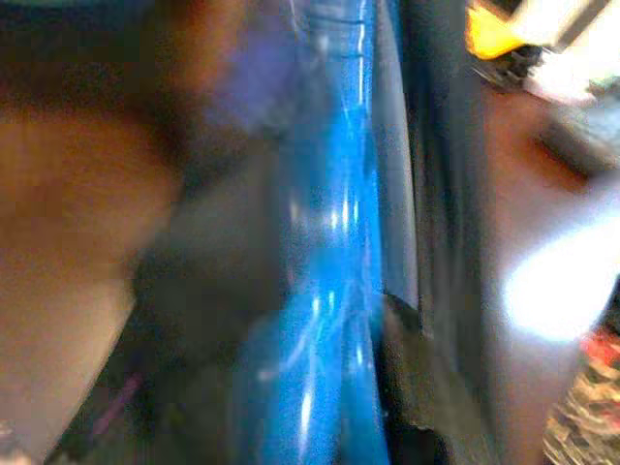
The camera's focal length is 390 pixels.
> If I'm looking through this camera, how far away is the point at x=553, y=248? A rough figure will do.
336 mm
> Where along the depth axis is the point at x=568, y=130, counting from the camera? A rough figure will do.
418 mm
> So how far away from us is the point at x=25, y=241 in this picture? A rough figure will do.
212 mm
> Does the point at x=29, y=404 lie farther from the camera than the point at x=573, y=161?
nope
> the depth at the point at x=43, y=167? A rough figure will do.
233 mm
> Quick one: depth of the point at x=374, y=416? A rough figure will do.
62 mm
